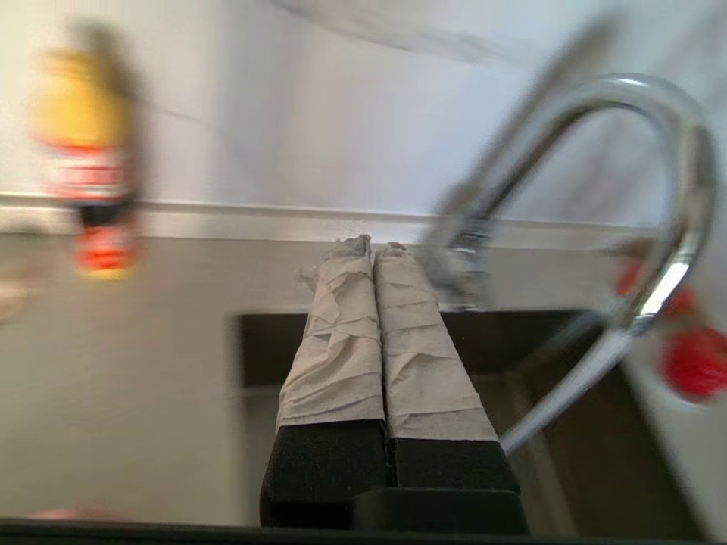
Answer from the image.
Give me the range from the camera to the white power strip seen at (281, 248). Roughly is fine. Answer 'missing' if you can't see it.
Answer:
missing
